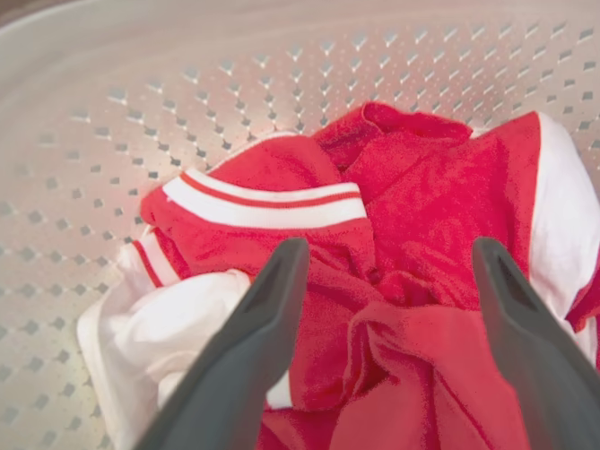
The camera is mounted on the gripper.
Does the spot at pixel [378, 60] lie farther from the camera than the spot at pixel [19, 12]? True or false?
true

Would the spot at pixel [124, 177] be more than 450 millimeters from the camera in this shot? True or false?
false

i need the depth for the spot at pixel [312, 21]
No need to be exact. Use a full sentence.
The camera sees the spot at pixel [312, 21] at a depth of 166 millimeters.

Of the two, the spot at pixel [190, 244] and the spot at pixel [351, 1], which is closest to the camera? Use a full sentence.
Checking the spot at pixel [190, 244] against the spot at pixel [351, 1], the one with less depth is the spot at pixel [351, 1].

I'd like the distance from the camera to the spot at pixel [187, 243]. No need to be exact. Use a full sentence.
The picture puts the spot at pixel [187, 243] at a depth of 217 millimeters.

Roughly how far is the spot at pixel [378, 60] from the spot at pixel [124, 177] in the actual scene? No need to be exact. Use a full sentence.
The straight-line distance between the spot at pixel [378, 60] and the spot at pixel [124, 177] is 127 millimeters.

